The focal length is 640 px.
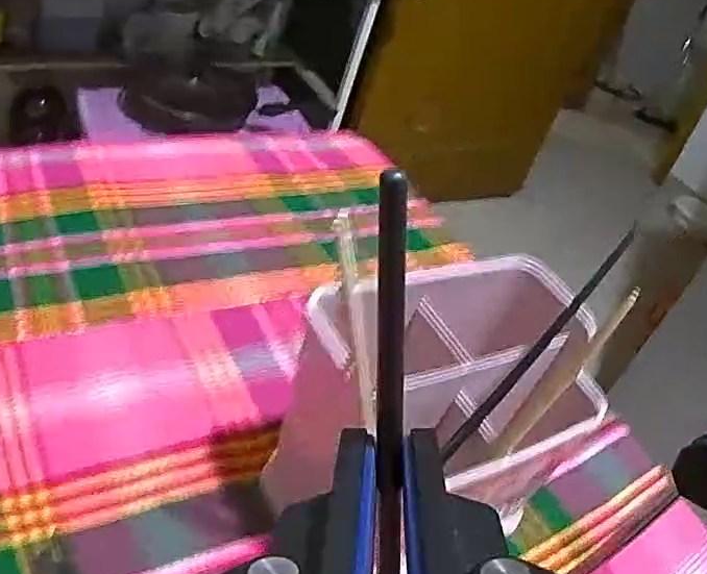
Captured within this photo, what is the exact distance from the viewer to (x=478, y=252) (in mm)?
1951

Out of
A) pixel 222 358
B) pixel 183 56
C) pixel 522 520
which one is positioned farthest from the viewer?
pixel 183 56

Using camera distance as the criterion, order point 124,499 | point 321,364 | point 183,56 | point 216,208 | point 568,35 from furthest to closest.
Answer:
point 568,35 > point 183,56 > point 216,208 > point 124,499 > point 321,364

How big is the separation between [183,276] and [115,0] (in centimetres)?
119.2

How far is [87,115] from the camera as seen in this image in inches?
52.32

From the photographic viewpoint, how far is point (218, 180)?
1.924ft

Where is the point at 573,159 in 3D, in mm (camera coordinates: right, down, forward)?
(1002, -584, 2781)

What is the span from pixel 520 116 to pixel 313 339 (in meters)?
1.92

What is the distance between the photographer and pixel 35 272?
425 millimetres

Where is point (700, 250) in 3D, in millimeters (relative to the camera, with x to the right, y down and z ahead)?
(1501, -157, 2494)

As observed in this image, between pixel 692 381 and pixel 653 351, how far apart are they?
11.6cm

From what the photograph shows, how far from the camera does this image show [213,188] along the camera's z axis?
0.57 metres

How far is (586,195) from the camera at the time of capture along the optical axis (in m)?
2.53

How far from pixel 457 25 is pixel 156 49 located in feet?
2.56

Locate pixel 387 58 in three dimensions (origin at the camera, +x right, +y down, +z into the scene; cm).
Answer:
(8.2, -58.1, 156.1)

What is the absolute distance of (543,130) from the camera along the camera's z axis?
84.09 inches

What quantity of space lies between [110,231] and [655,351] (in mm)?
1153

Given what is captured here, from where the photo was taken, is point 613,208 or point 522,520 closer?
point 522,520

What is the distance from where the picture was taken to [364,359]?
23.0cm

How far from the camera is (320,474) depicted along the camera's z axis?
30.0 cm

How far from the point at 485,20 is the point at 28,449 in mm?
1633

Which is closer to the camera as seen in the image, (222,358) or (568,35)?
(222,358)

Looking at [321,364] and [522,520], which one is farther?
[522,520]
